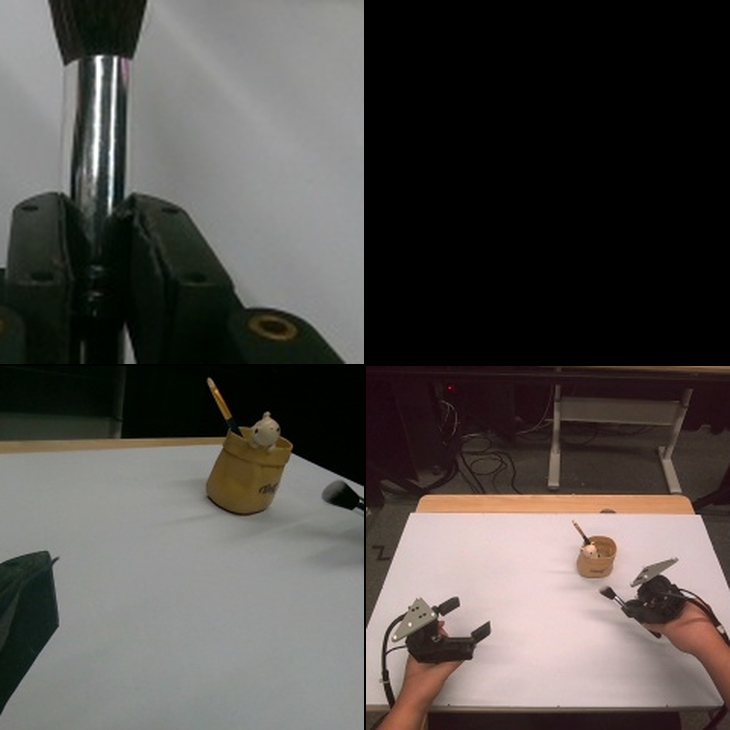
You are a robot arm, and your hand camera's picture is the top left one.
Operator: From where the camera sits, does the makeup brush at (97, 69) lie nearer than the point at (157, 112)? Return a boolean.
Robot: true
Operator: Less than 5 cm from the camera: is that where the point at (92, 183) is? Return a boolean.
Robot: false
Operator: distance camera the point at (241, 266)
Robot: 15.1 cm
Operator: Guess how far the point at (274, 233) is from the lens.
Robot: 15.6 cm
